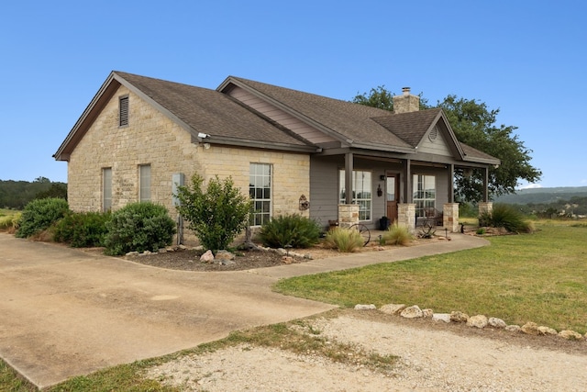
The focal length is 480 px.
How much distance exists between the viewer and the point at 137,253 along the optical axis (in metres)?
12.0

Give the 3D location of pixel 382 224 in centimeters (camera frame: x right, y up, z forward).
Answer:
(370, -118, 1977)

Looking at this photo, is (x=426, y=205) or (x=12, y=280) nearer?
(x=12, y=280)

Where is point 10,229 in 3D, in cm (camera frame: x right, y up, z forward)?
(-1173, -137, 1983)

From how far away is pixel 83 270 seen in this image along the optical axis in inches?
399

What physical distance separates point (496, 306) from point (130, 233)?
881 cm

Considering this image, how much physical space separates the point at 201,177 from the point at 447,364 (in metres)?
9.70

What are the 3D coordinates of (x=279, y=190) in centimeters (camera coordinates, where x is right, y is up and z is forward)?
(-46, 18, 1542)

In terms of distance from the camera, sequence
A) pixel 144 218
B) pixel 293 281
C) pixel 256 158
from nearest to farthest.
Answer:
pixel 293 281, pixel 144 218, pixel 256 158

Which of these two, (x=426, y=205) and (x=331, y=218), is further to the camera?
(x=426, y=205)

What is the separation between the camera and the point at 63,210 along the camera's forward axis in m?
17.2

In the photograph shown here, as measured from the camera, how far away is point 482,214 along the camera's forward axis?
21359 mm

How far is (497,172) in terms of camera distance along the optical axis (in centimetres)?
3253

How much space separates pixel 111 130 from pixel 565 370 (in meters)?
16.4

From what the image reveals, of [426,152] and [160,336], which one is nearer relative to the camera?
[160,336]

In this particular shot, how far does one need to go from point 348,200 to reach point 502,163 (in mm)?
21124

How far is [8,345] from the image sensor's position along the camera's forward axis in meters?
5.17

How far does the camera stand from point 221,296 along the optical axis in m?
7.47

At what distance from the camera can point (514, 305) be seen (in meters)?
7.09

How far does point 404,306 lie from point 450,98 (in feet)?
109

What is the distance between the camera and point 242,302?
7023 millimetres

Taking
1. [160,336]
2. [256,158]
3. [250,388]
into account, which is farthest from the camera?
[256,158]

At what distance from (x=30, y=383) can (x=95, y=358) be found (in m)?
0.63
